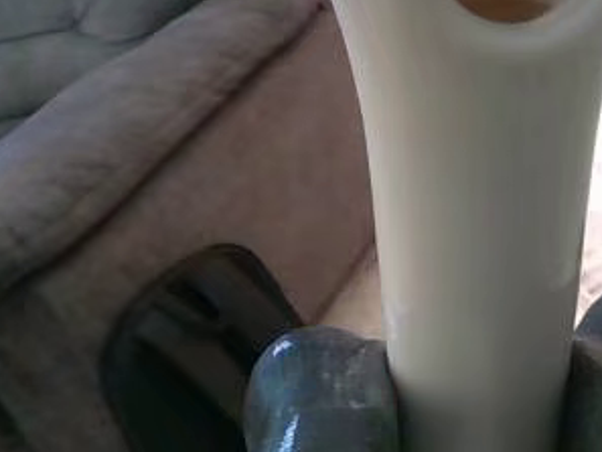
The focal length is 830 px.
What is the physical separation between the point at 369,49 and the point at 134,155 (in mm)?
875

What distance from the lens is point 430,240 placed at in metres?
0.075

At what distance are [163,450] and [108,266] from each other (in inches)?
7.99

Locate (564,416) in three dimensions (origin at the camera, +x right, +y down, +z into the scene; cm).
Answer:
(2.7, 2.0, 8.2)

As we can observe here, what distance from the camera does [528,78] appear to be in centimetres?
6.5

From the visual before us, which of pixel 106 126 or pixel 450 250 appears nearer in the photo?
pixel 450 250

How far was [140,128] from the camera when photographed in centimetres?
93.7

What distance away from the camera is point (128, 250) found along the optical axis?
35.92 inches

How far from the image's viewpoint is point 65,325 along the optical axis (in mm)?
872

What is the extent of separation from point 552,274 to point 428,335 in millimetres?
14

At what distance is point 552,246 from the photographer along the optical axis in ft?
0.246

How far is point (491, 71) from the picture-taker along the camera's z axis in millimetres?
65

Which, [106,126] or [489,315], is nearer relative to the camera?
[489,315]

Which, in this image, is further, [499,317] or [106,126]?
[106,126]

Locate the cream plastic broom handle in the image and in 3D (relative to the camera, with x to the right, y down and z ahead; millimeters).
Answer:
(473, 223), at (15, 0, 72)

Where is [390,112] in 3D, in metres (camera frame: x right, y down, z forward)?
(0.008, -0.009, 0.071)

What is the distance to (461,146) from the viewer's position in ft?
0.226

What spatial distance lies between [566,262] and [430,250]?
14 millimetres
